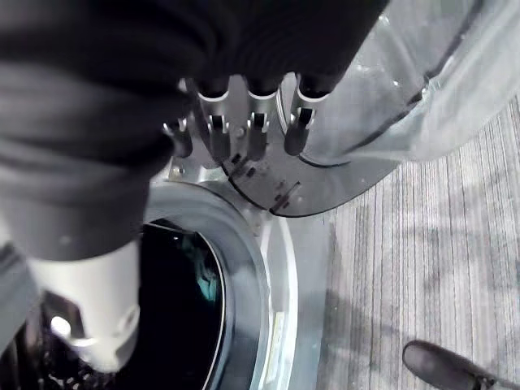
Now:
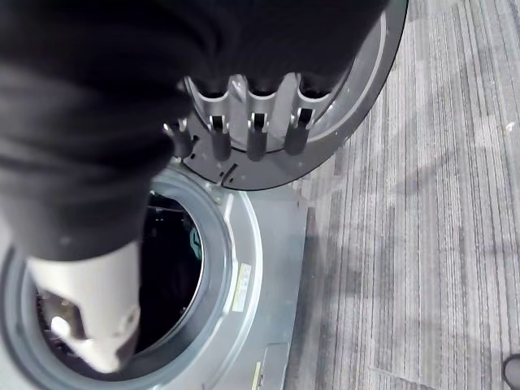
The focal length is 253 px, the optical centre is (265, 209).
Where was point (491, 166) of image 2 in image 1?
out of view
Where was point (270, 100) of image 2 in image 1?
on the gripper
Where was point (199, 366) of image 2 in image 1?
out of view
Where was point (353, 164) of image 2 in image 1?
moved
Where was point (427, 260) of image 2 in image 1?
on the gripper
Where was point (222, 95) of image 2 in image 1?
on the gripper
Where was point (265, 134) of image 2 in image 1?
on the gripper
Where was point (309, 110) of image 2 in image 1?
on the gripper
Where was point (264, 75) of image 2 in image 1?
on the gripper
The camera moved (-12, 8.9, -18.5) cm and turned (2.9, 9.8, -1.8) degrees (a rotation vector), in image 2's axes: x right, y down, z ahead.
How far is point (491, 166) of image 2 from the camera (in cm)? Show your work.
Match in image 1: out of view, so can't triangulate
Estimated depth ~ 5.4 cm
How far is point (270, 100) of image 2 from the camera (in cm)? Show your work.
Match in image 1: it moves with the camera, so can't triangulate
Estimated depth ~ 14.3 cm
